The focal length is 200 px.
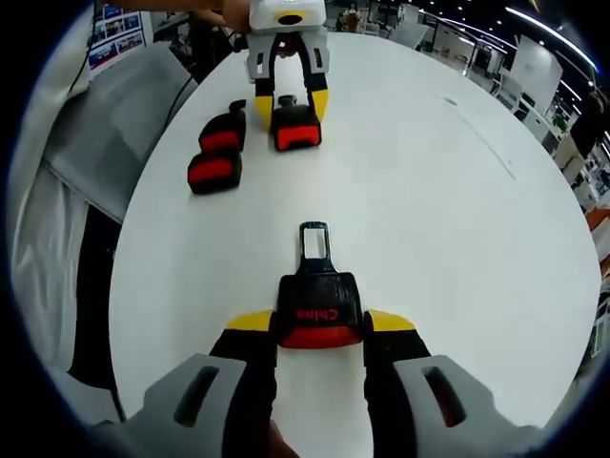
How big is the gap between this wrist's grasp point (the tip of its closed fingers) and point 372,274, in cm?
5.4

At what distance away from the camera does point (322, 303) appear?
11.6 centimetres

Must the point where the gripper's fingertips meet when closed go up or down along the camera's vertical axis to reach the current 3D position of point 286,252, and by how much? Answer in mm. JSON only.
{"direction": "up", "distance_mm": 44}

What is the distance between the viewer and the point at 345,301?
116mm

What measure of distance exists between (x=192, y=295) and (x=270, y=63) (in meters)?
0.25

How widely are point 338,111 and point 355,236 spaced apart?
0.20 m

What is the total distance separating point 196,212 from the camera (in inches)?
6.75

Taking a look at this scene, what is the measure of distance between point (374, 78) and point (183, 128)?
39.2cm

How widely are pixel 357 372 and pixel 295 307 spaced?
0.208 ft

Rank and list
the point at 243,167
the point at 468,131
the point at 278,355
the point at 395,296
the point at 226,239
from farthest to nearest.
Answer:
the point at 468,131 → the point at 243,167 → the point at 226,239 → the point at 395,296 → the point at 278,355

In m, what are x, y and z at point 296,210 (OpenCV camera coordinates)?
(-0.011, -0.016, 0.172)

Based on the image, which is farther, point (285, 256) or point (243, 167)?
point (243, 167)

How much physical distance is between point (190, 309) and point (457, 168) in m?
0.34

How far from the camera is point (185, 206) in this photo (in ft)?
0.57

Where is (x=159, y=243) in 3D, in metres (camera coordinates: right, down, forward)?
(-0.144, 0.014, 0.153)

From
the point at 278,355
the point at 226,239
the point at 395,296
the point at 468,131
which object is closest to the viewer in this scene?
the point at 278,355

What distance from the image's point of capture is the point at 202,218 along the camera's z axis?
0.551ft

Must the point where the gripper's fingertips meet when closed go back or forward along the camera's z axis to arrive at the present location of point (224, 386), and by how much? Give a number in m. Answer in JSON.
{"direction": "back", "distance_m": 0.081}

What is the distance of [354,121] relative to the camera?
0.802ft

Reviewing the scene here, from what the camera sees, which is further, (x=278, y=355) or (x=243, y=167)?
(x=243, y=167)

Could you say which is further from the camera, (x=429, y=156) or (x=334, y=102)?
(x=334, y=102)

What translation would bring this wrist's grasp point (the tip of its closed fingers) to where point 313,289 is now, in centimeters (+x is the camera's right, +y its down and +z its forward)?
(-0.2, -2.4, -0.2)

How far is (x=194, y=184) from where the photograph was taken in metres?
0.17

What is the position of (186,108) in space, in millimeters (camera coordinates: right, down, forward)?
(-258, -251, 307)

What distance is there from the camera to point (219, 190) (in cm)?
18.4

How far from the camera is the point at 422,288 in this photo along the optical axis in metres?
0.14

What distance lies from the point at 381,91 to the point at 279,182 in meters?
0.29
